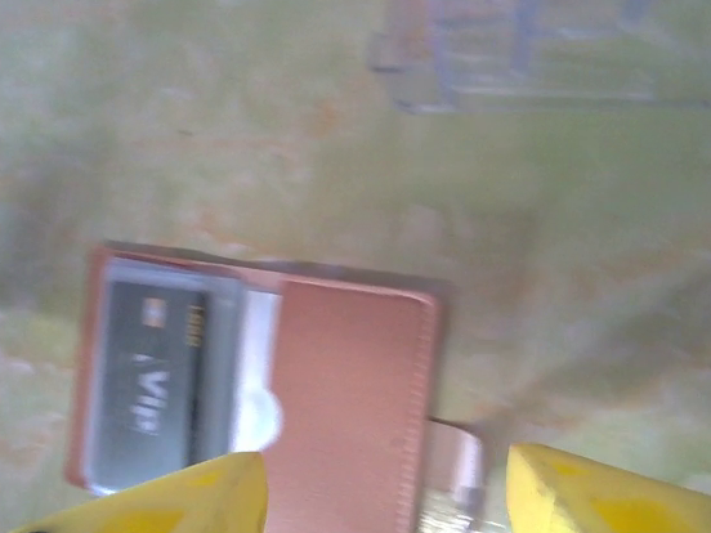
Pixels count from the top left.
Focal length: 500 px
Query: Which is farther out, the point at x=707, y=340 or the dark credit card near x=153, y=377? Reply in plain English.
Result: The dark credit card near x=153, y=377 is further.
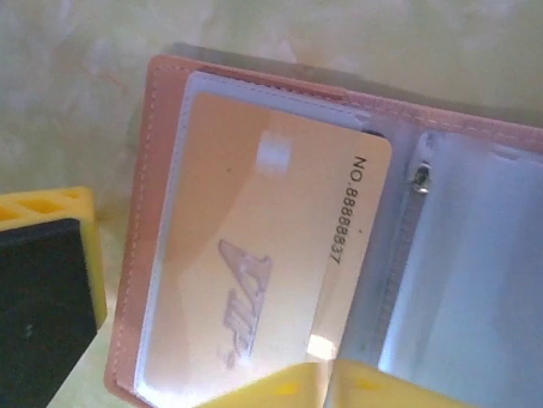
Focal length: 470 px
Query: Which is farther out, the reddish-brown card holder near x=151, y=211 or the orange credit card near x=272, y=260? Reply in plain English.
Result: The reddish-brown card holder is further.
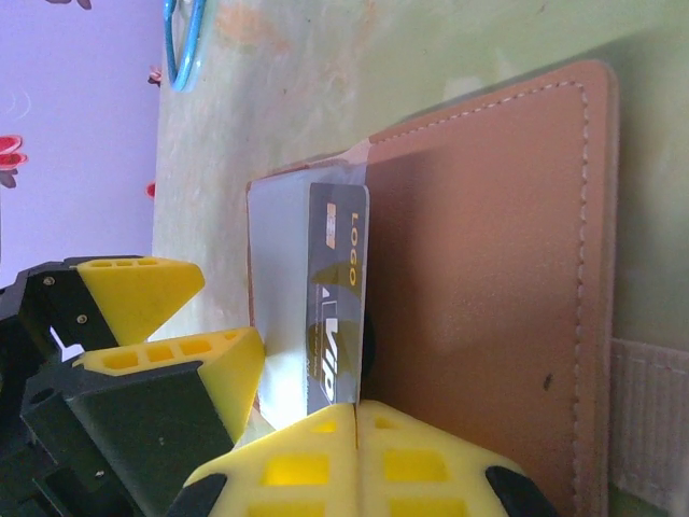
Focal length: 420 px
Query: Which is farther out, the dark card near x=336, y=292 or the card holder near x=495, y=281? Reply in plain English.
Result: The dark card is further.
